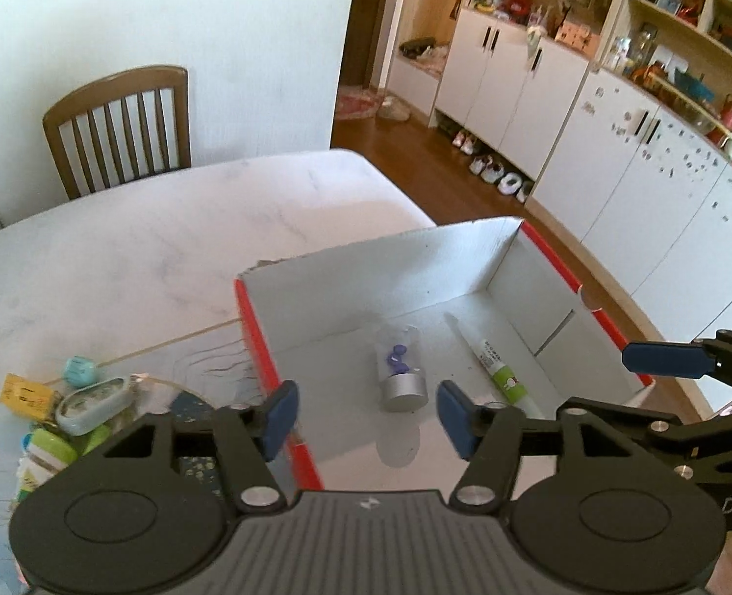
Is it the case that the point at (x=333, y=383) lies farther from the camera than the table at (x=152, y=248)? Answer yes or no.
no

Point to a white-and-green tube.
(x=500, y=366)

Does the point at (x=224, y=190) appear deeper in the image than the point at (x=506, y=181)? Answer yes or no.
no

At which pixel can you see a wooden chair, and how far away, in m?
(x=122, y=126), 0.859 m

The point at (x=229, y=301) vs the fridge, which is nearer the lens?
fridge not found

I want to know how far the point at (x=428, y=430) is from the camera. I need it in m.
0.308 m

